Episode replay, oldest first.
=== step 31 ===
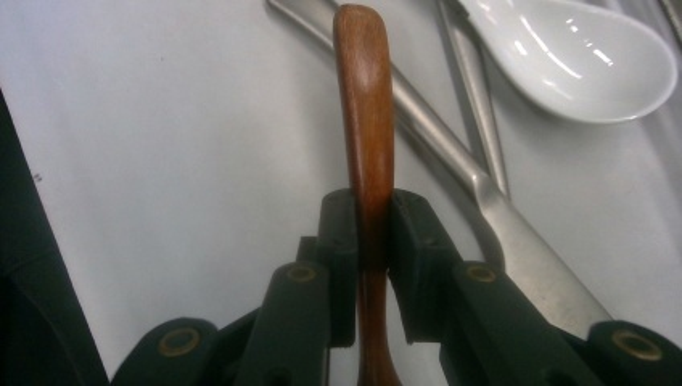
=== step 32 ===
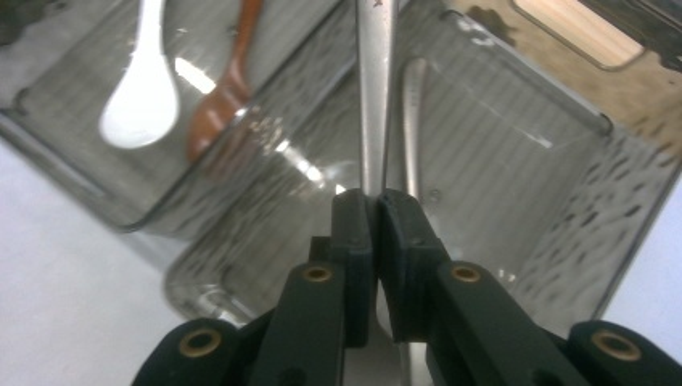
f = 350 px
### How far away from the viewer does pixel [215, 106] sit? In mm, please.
209 mm.

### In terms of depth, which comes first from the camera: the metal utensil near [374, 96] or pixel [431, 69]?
Looks like the metal utensil near [374, 96].

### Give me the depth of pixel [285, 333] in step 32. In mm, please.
Somewhere near 54 mm.

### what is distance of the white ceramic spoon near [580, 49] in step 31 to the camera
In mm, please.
123 mm or so.

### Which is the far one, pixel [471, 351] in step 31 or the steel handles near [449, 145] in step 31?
The farther one is the steel handles near [449, 145] in step 31.

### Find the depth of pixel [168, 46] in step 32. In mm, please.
Maybe 237 mm.

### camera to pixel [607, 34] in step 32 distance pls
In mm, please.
Somewhere near 209 mm.

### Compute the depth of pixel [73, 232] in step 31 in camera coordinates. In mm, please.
The depth is 131 mm.

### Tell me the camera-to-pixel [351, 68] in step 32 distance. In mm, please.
Around 241 mm.

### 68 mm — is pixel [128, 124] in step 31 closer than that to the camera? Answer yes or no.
no

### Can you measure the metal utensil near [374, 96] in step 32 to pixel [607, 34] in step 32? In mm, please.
roughly 212 mm

